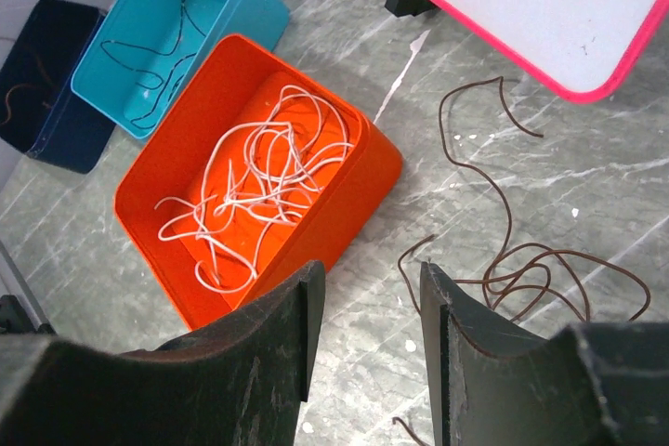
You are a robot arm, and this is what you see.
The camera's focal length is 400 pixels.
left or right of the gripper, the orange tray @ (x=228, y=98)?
left

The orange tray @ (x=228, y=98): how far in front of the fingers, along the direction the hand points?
234 mm

